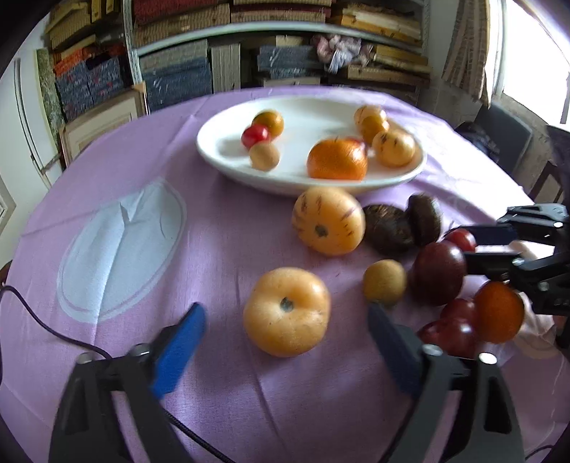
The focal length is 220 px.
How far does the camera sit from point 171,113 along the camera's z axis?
1.475 feet

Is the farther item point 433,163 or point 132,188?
point 433,163

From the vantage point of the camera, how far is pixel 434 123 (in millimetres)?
414

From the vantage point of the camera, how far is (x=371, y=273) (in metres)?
0.122

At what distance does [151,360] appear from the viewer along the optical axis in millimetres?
63

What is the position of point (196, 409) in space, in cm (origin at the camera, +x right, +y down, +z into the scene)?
(-4.9, 9.6, 8.4)

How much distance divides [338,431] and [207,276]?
0.127m

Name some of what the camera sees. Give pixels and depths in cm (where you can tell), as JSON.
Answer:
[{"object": "striped yellow fruit", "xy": [328, 221], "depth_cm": 13.1}, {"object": "mandarin", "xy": [337, 158], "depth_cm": 16.0}, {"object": "purple tablecloth", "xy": [221, 387], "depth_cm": 9.5}, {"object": "white plate", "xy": [213, 146]}, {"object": "pale yellow fruit", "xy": [286, 311], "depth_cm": 9.8}, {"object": "small red fruit", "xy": [254, 136], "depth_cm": 22.1}]

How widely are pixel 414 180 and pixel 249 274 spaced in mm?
207

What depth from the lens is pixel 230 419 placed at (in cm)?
8.2

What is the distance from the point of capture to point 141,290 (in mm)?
134

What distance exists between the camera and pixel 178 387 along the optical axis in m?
0.092

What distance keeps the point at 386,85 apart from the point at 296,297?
1.609m

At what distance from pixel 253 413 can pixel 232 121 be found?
12.22 inches

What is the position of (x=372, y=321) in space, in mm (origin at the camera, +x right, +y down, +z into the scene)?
(48, 49, 107)

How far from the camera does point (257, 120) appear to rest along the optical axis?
0.239 meters

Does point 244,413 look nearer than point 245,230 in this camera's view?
Yes

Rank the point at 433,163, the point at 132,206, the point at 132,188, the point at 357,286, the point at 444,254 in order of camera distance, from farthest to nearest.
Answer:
the point at 433,163 > the point at 132,188 > the point at 132,206 > the point at 357,286 > the point at 444,254
